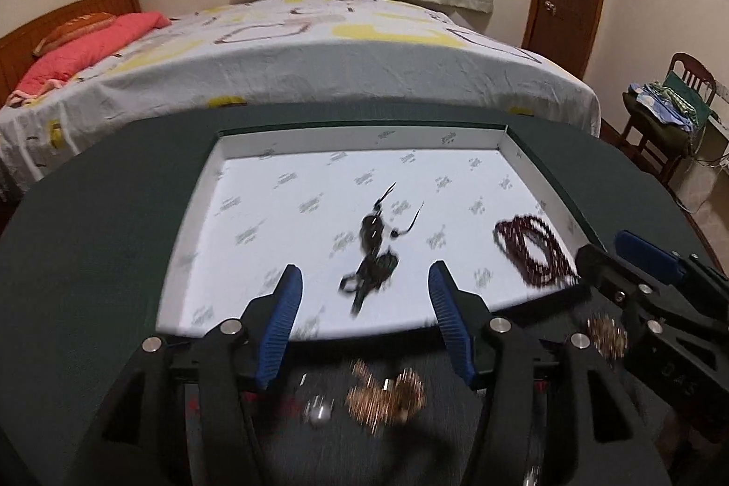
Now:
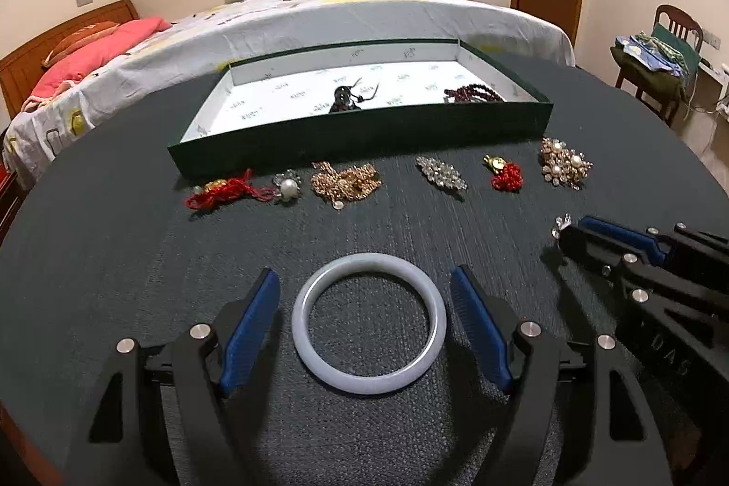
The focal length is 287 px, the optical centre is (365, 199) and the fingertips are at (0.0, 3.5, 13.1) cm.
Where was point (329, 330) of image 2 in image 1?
out of view
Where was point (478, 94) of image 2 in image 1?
[533, 231]
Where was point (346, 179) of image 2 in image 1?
[386, 402]
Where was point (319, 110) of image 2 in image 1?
[341, 249]
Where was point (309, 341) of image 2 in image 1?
out of view
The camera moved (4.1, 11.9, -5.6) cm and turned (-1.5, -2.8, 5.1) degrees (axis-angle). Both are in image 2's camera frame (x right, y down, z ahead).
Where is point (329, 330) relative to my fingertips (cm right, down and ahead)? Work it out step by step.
In image 1: out of view, so can't triangulate
Depth ≈ 12.1 cm
Right of the camera ≈ -1.7 cm
Down from the camera ≈ 6.0 cm
From the fingertips = (right, down, depth) − fingertips = (-1.7, 6.0, 12.1) − (0.0, 3.5, 13.1) = (-1.7, 2.5, -1.0) cm
Between the fingers? no
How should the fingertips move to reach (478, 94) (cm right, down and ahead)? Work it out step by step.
In image 1: (533, 231)
Lens distortion: too large to triangulate
Depth ≈ 27.2 cm
Right of the camera ≈ 11.9 cm
Down from the camera ≈ -11.1 cm
From the fingertips = (right, down, depth) − fingertips = (11.9, -11.1, 27.2) − (0.0, 3.5, 13.1) = (11.9, -14.6, 14.1) cm
Between the fingers? no
